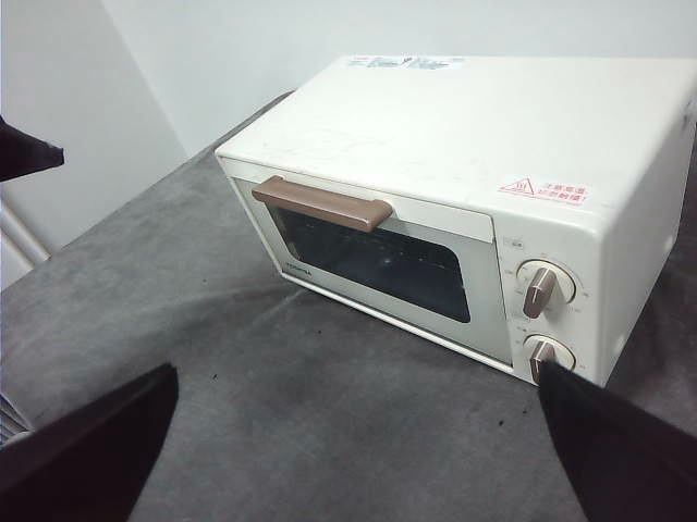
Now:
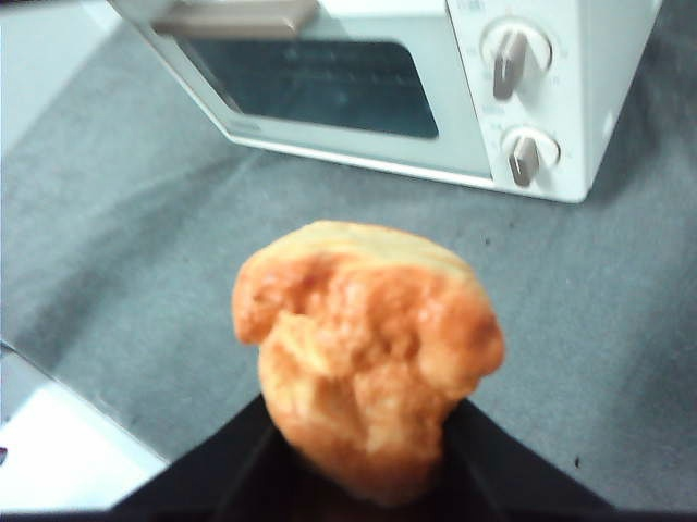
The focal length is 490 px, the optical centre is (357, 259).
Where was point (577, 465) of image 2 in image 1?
out of view
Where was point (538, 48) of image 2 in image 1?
[565, 285]
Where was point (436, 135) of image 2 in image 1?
[467, 320]
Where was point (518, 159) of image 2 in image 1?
[538, 360]
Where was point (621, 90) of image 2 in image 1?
[632, 316]
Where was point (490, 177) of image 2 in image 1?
[510, 365]
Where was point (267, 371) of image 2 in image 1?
moved
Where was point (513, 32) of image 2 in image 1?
[545, 270]
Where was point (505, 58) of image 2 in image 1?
[537, 287]
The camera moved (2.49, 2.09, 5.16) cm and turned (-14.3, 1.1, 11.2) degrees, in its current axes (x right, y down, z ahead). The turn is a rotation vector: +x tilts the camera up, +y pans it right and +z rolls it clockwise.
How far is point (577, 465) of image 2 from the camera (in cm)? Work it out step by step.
Same point in image 1: out of view, so can't triangulate
Depth ~ 28.9 cm
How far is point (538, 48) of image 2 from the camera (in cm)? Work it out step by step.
Same point in image 1: (565, 285)
Lens distortion: small
With the camera's turn undone = (565, 285) rotated by (14.3, -1.1, -11.2) degrees = (549, 121)
Disparity in y = 121 - 48 = 73 px
Pixels from centre = 121 - 259 = -138 px
Depth = (focal length * move down - pixels from centre * move ahead) / disparity = (490 * 2.09 - (-138) * 5.16) / 73 = (1024.1 - (-712.08)) / 73 = 1736.18 / 73 = 23.8 cm
